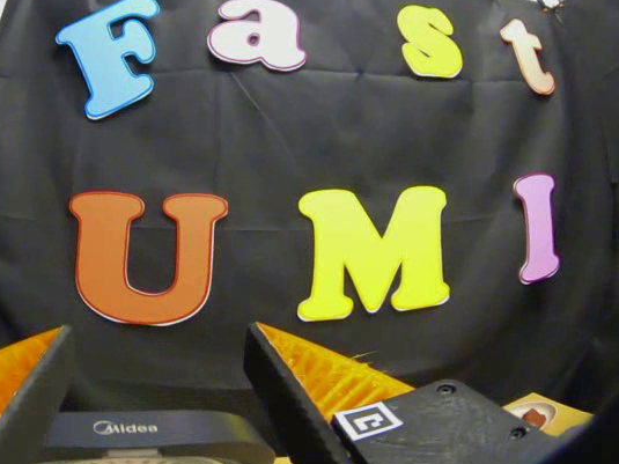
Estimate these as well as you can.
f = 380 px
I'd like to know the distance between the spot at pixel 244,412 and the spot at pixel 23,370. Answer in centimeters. About 68.3 centimeters
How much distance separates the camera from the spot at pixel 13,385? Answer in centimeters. About 7.8 centimeters
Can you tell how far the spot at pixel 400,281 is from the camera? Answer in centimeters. About 75.1 centimeters
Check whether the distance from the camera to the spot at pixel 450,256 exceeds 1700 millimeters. No
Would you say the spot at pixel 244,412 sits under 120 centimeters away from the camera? Yes
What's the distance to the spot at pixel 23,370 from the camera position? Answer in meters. About 0.088 meters
